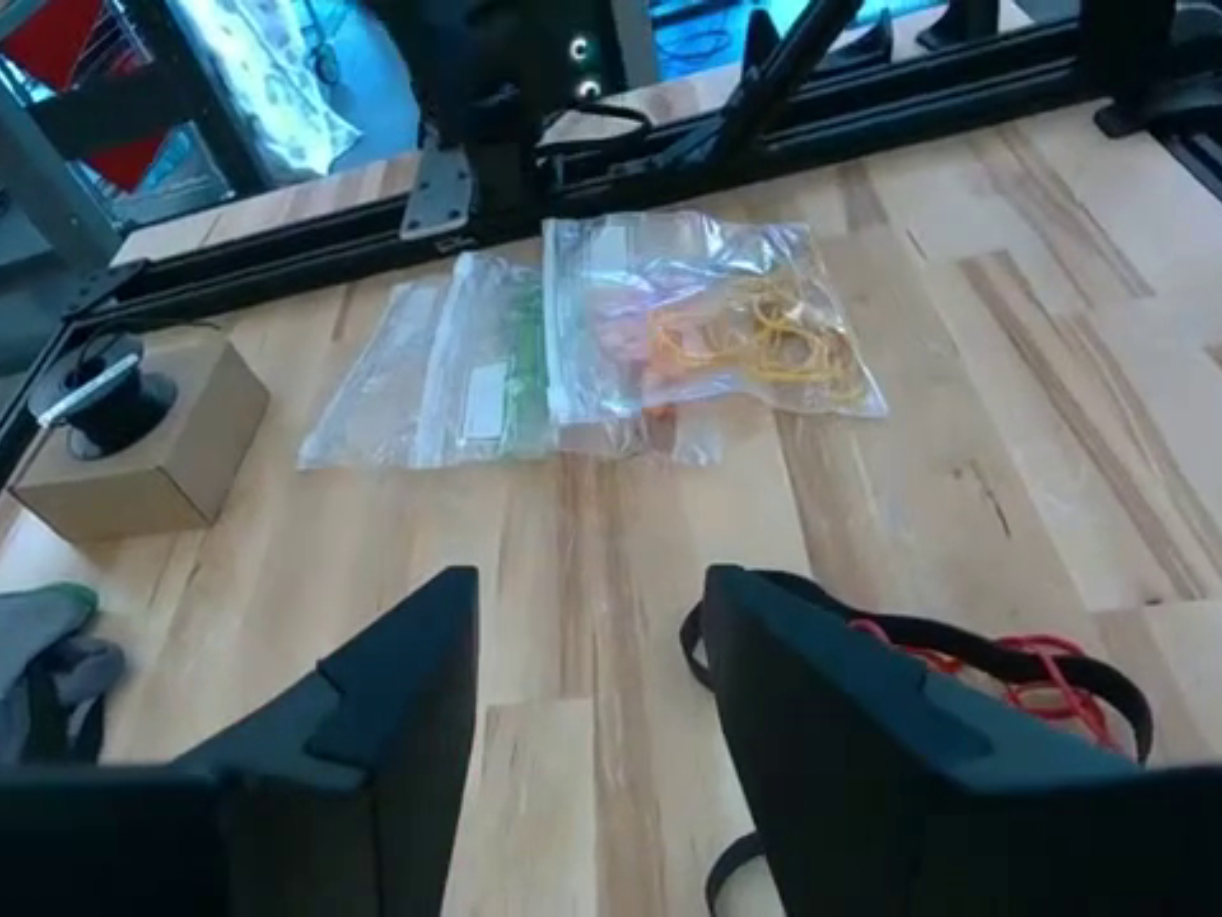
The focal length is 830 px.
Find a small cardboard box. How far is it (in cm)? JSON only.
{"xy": [154, 487], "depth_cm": 44.0}
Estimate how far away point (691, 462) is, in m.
0.387
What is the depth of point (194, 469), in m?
0.451
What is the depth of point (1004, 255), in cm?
41.7
